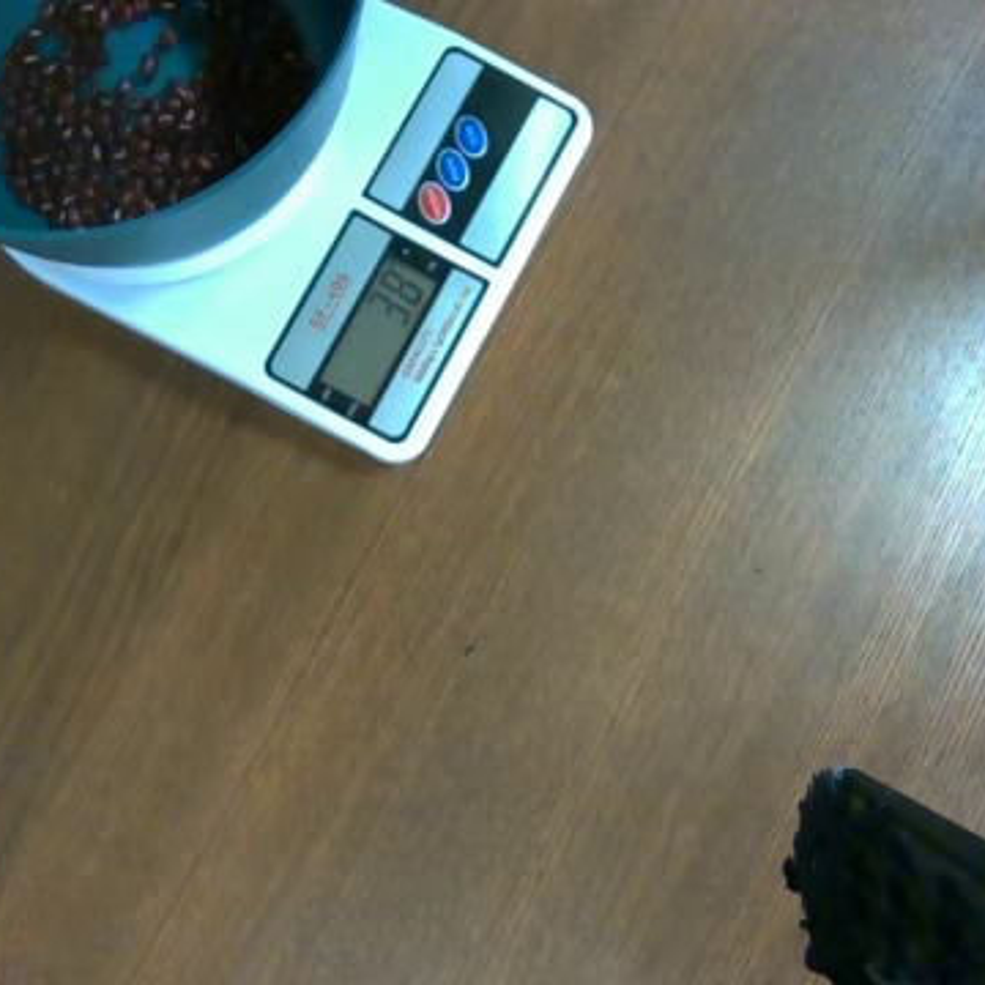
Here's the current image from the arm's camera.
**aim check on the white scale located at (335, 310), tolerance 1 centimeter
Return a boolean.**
False

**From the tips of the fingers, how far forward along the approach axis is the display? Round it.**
24 centimeters

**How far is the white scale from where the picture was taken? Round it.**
32 centimeters

